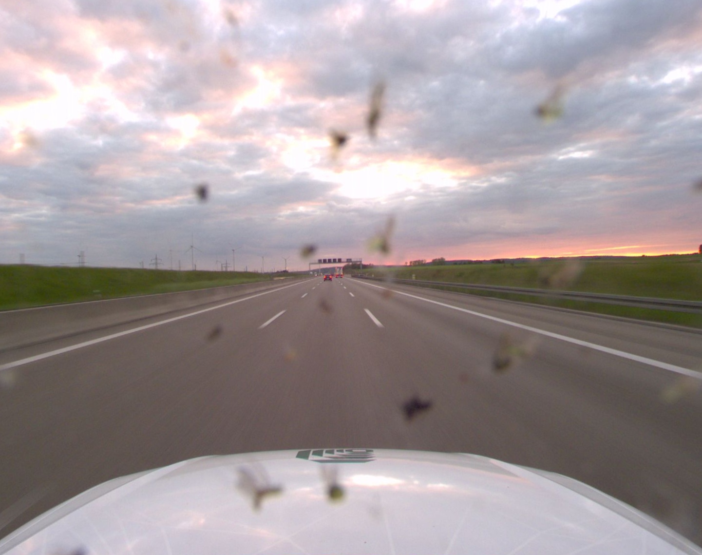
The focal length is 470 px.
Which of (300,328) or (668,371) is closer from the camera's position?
(668,371)

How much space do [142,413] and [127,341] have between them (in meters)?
6.41

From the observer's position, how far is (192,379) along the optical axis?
674 centimetres

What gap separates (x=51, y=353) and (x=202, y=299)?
1556 centimetres

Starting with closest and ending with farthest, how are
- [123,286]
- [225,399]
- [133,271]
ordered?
[225,399], [123,286], [133,271]

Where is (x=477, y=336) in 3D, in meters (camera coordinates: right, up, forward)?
(2.85, -1.34, 10.98)

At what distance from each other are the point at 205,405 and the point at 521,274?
93.1 ft

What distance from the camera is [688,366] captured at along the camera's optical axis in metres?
7.51

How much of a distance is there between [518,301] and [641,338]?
12216 mm

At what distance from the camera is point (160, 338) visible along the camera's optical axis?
11291 mm

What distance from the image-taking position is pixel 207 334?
11.9 meters

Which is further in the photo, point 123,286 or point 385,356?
point 123,286

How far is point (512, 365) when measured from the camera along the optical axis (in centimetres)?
769

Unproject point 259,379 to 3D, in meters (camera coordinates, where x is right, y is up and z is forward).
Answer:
(-1.35, -1.46, 6.82)

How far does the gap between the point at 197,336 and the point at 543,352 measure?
25.5ft

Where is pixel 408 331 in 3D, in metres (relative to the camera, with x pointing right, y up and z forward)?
(1.42, -1.35, 12.13)

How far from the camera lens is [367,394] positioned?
586 cm

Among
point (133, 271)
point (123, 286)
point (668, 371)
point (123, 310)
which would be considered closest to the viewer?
point (668, 371)

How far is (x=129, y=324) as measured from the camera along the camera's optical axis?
48.0ft

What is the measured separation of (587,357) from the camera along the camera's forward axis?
8.29 m

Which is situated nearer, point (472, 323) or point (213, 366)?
point (213, 366)

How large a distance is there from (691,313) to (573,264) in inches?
510

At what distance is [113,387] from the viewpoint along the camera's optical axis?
20.7 ft
